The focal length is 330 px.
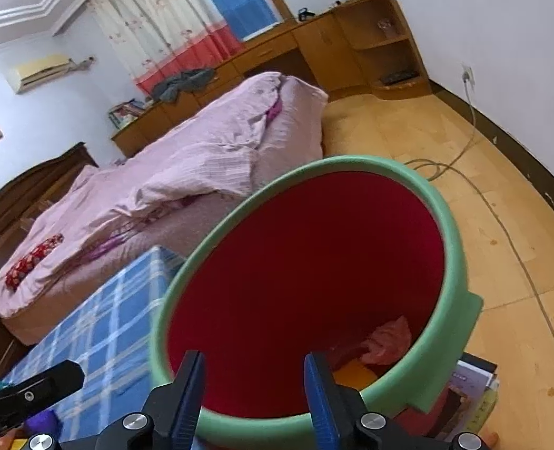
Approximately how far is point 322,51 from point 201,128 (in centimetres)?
163.1

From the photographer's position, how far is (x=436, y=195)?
0.659ft

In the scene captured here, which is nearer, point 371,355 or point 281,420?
point 281,420

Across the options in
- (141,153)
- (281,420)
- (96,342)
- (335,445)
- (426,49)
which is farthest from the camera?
(141,153)

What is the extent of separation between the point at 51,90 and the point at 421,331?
3771 mm

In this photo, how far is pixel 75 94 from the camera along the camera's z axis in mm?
2945

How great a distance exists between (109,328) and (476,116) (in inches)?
65.03

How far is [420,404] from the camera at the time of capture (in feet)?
0.433

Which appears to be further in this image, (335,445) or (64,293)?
(64,293)

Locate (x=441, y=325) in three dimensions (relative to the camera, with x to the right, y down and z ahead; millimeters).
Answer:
(83, 47, 143)

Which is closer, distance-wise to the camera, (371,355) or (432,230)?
(432,230)

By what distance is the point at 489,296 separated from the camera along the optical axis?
0.709 meters

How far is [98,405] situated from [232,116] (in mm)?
1143

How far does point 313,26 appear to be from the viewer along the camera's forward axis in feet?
7.851

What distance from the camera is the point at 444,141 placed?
142.9cm

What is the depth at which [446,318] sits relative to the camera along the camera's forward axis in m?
0.145

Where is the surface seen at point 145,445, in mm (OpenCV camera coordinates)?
(-33, 55, 64)

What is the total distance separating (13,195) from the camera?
1.974 meters

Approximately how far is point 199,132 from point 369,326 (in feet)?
4.133

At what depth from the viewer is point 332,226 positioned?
1.069ft

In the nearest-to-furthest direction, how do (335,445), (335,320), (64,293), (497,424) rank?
(335,445) → (335,320) → (497,424) → (64,293)

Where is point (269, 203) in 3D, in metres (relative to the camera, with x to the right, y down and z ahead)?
(-0.007, -0.021, 0.324)

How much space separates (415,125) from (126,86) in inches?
125.05
